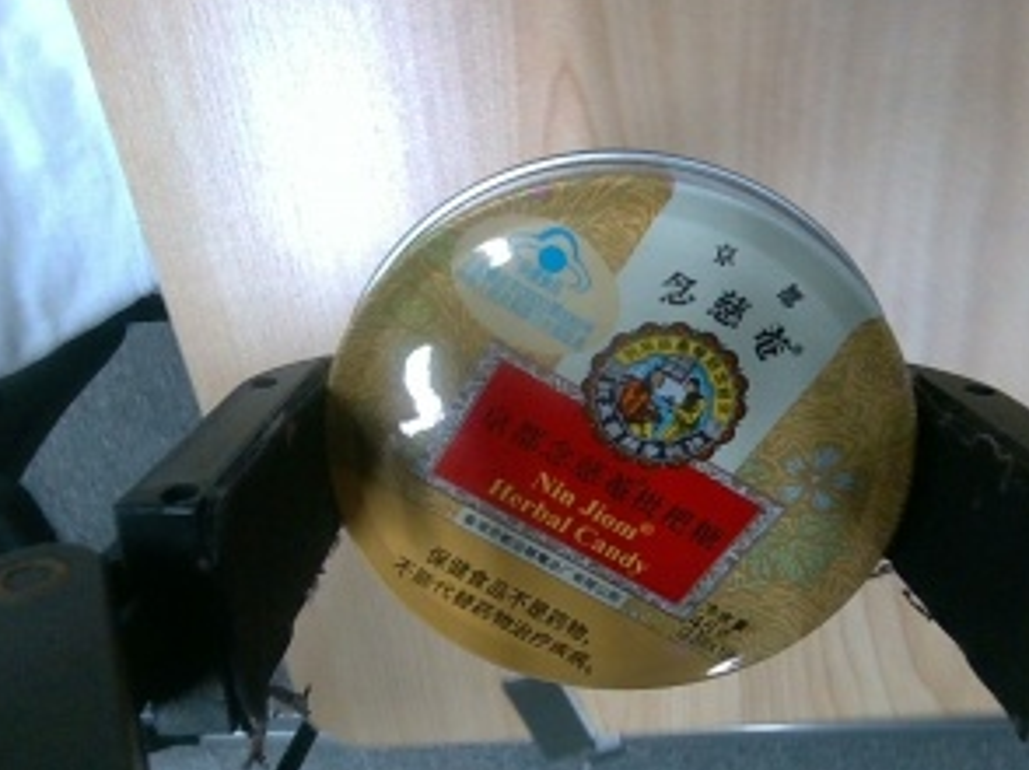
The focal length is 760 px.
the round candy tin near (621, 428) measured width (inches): 2.6
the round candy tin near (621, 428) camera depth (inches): 3.3
